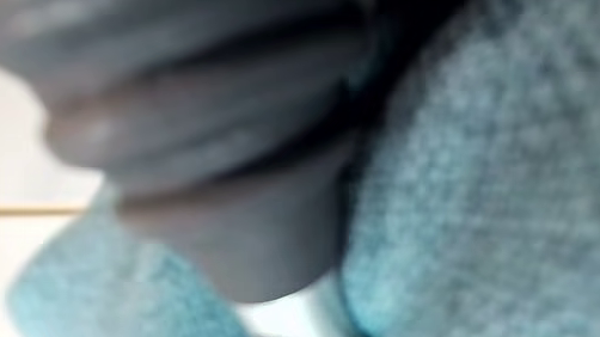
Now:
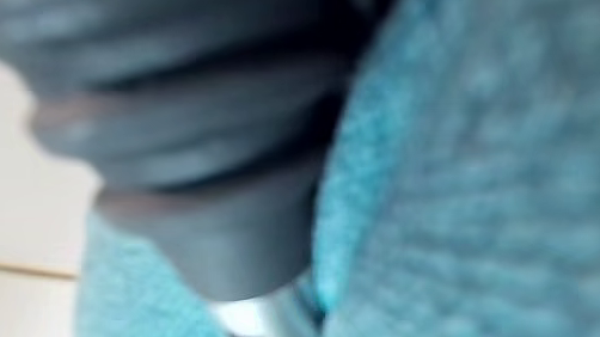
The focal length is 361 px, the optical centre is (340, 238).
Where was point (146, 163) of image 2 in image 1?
moved
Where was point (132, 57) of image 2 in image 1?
moved
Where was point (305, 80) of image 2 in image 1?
on the gripper
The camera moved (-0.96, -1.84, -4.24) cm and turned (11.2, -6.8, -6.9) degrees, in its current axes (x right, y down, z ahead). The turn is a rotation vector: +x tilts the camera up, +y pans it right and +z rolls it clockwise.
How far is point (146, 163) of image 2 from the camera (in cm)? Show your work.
In image 1: it moved, so can't triangulate
Estimated depth ≈ 6.5 cm
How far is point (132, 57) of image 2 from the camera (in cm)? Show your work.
In image 1: it moved, so can't triangulate
Estimated depth ≈ 5.4 cm
